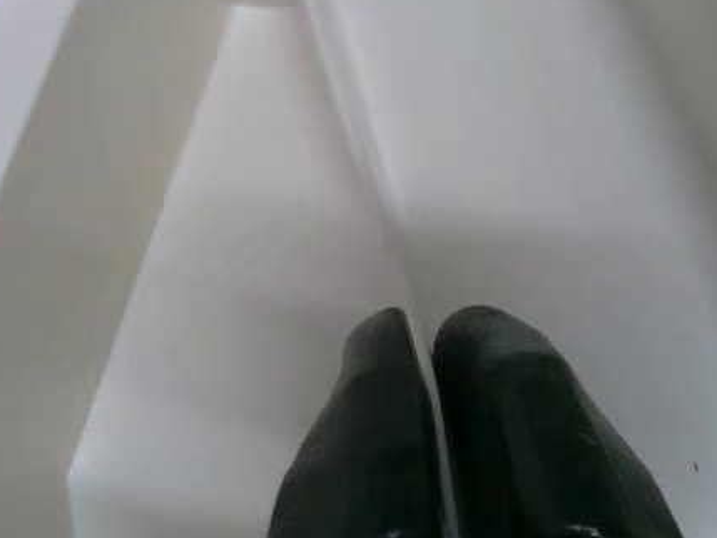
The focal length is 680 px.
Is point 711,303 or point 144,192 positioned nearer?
point 711,303

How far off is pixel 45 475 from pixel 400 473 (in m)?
0.11

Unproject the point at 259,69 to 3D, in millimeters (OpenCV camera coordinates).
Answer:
(-22, -44, 153)

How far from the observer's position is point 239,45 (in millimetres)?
155

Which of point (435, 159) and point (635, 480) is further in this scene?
point (435, 159)

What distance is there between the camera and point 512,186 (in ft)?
0.41

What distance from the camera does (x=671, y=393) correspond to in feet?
0.35

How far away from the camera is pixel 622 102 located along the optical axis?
4.92 inches

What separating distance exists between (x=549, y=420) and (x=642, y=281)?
0.06 meters

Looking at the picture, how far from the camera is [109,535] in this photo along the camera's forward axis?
0.13 meters

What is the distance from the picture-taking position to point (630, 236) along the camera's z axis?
0.368 feet

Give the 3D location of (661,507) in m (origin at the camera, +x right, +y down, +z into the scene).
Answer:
(0.028, 0.022, 0.061)

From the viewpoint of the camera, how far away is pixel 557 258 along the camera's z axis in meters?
0.12

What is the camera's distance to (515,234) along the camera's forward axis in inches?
4.78

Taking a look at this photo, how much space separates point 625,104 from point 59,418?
0.421ft

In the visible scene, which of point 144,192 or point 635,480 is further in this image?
point 144,192
